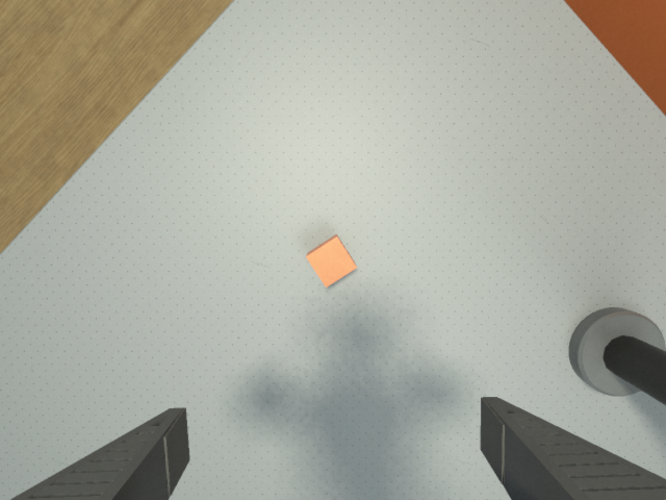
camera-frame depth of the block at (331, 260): 0.397 meters
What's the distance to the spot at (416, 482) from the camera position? 0.461 meters
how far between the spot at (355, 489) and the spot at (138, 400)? 0.254 meters
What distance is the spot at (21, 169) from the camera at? 1.279 meters
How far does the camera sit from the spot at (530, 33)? 0.409 meters
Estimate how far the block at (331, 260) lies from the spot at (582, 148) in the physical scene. 0.277 meters
